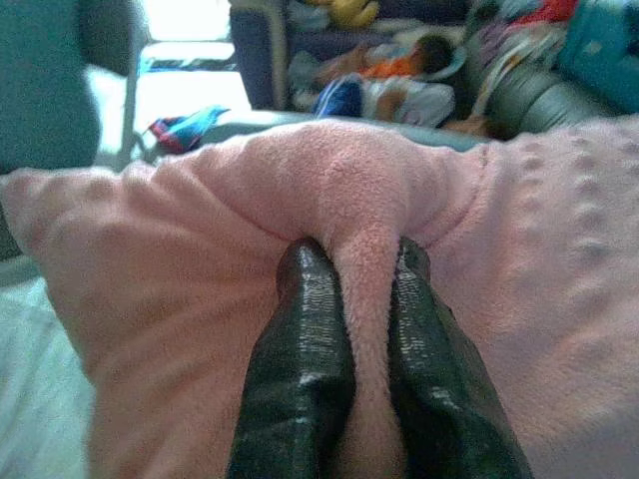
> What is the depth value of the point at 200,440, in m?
0.078 meters
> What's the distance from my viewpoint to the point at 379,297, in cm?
6.5 centimeters
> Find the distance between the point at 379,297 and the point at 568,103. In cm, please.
116.9 centimeters
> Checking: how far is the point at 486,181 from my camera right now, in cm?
12.8 centimeters
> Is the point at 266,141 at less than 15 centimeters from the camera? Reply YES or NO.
YES
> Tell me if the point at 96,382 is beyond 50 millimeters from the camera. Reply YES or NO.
YES
